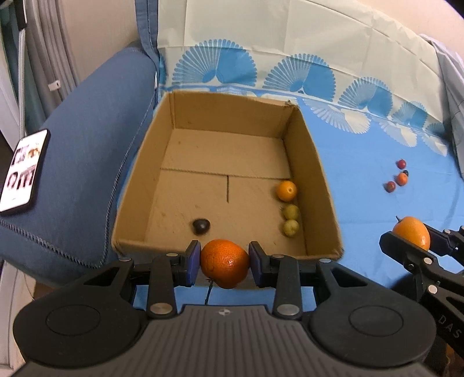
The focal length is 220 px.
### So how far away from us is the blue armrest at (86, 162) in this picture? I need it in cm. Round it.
29cm

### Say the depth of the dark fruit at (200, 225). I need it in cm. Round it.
33cm

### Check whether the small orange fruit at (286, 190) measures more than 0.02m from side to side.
yes

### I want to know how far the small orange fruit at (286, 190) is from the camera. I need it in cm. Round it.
37cm

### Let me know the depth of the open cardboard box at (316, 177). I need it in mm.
328mm

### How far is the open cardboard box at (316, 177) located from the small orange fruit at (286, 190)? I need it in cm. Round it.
6cm

